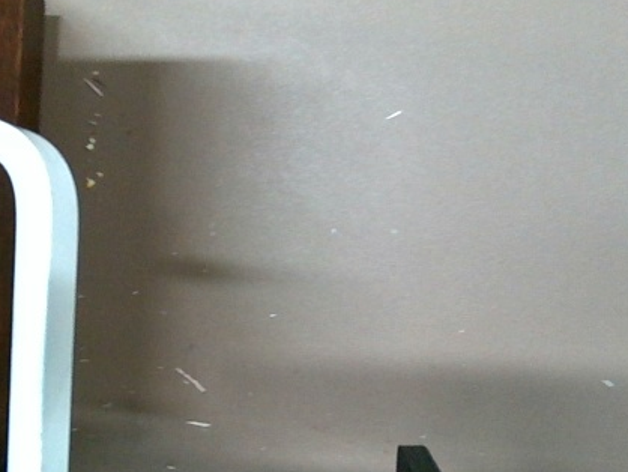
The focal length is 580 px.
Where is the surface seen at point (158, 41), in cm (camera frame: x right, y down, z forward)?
(-7.2, -8.9, 26.7)

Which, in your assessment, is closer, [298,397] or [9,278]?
[9,278]

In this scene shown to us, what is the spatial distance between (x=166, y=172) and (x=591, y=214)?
7.27 inches

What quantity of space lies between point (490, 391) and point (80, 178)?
0.211 meters

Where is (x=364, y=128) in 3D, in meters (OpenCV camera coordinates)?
(0.021, -0.046, 0.259)

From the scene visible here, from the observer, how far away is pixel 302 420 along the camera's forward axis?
0.860 feet

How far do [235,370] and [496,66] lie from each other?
0.572 ft

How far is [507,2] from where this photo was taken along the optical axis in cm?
25.3

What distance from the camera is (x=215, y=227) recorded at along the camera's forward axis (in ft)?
0.870

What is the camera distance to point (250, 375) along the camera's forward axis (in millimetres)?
264

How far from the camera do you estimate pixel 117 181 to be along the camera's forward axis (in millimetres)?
270

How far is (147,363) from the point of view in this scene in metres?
0.269

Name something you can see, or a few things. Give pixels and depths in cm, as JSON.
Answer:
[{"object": "handle", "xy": [39, 350], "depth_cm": 10.8}]

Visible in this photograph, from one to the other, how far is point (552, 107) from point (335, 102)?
8.9 centimetres

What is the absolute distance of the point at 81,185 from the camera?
0.890 ft

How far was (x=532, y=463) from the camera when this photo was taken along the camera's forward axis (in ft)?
0.829

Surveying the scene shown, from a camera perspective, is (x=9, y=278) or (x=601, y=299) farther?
(x=601, y=299)

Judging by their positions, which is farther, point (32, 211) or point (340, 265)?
point (340, 265)
